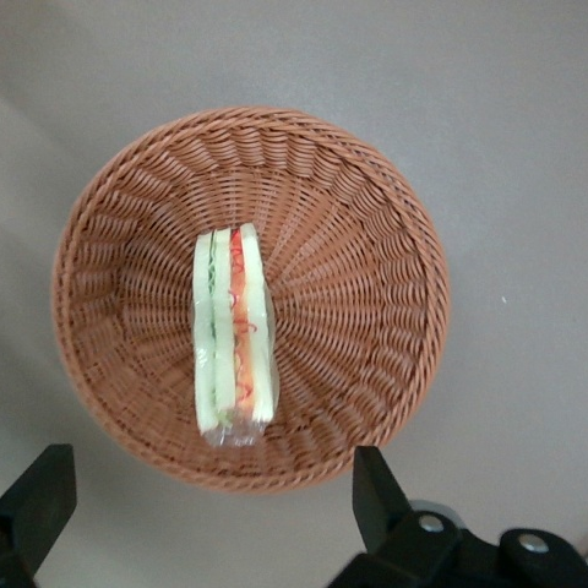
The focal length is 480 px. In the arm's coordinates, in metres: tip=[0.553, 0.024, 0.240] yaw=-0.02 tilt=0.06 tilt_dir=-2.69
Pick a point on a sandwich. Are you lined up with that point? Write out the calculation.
Sandwich: at (234, 338)
Spot straight below the gripper: (245, 338)
Offset right in the picture ≈ -0.007 m
Offset up in the picture ≈ 0.000 m
Picture right, in the arm's axes = (cos(yaw), sin(yaw)) = (cos(-0.02), sin(-0.02)) = (1.000, -0.020)
Picture up, in the arm's axes = (-sin(yaw), cos(yaw)) = (0.020, 1.000)
Move = offset right * picture right + offset up * picture up = -0.007 * (1.000, -0.020) + 0.000 * (0.020, 1.000) = (-0.007, 0.000) m
Goal = tip + move = (0.553, 0.024) + (-0.007, 0.000) = (0.546, 0.024) m
Distance to move = sqrt((-0.007)^2 + 0.000^2) = 0.007 m
Lined up (within 0.02 m)? 0.007 < 0.02, so yes
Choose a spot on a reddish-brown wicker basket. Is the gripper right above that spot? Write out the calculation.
Reddish-brown wicker basket: at (373, 219)
Spot straight below the gripper: (245, 338)
Offset right in the picture ≈ 0.093 m
Offset up in the picture ≈ 0.072 m
Picture right, in the arm's axes = (cos(yaw), sin(yaw)) = (cos(-0.02), sin(-0.02)) = (1.000, -0.020)
Picture up, in the arm's axes = (-sin(yaw), cos(yaw)) = (0.020, 1.000)
Move = offset right * picture right + offset up * picture up = 0.093 * (1.000, -0.020) + 0.072 * (0.020, 1.000) = (0.094, 0.070) m
Goal = tip + move = (0.553, 0.024) + (0.094, 0.070) = (0.647, 0.094) m
Distance to move = sqrt(0.094^2 + 0.070^2) = 0.117 m
Lined up (within 0.02 m)? 0.117 >= 0.02, so no
